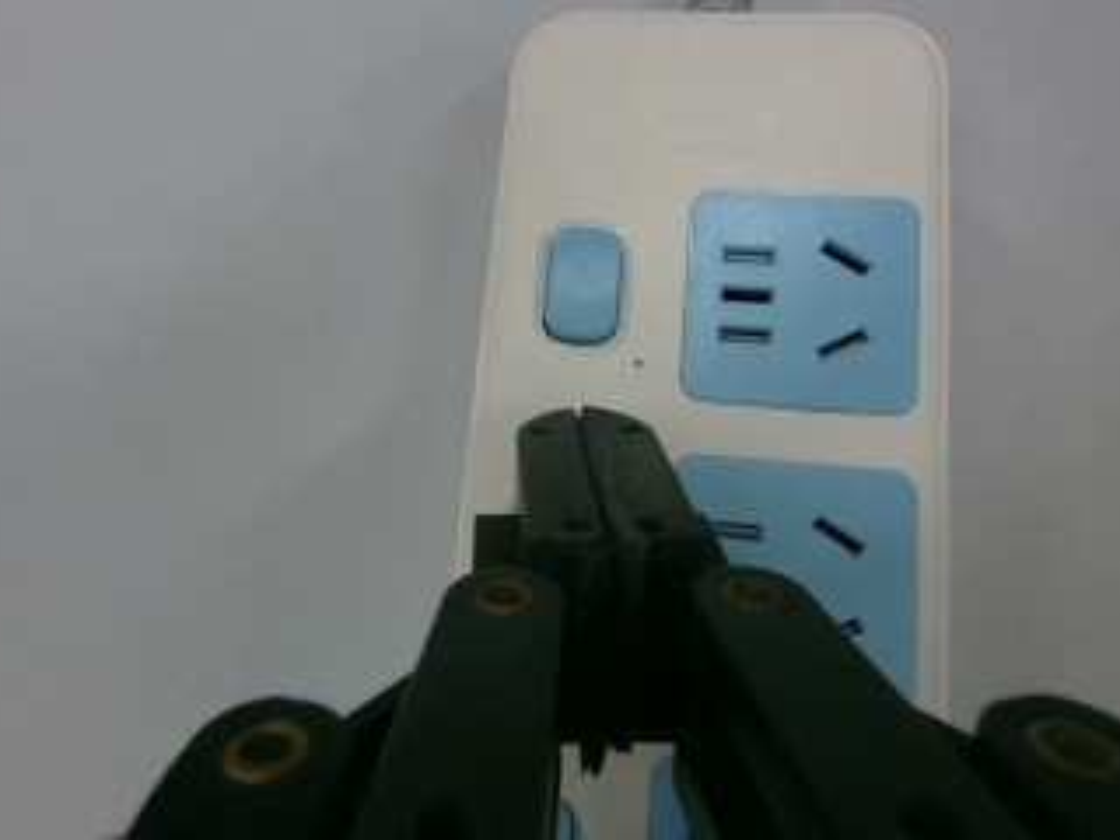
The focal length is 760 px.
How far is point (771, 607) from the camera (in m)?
0.070
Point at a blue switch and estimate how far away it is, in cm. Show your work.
Location: (582, 285)
Opposite edges: (582, 229), (582, 344)
Apparent size = 344 - 229 = 115 px
Real size ~ 1.9 cm
Depth = focal length * real size / apparent size = 760 * 1.9 / 115 = 12.6 cm
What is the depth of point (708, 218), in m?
0.121
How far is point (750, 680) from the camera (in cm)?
6.1
